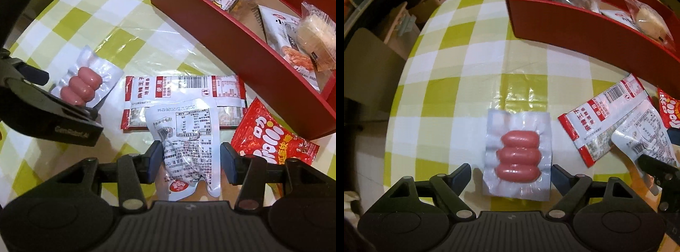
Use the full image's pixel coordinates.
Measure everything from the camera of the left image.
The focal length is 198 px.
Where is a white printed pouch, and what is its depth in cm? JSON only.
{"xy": [186, 128], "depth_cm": 14.4}
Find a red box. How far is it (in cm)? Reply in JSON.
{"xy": [228, 43], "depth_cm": 19.2}
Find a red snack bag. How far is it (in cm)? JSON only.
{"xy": [270, 144], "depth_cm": 18.0}
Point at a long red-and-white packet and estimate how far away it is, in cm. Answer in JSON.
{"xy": [183, 86], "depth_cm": 20.6}
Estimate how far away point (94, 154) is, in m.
0.187
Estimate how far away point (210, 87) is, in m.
0.206
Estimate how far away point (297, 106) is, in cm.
16.8
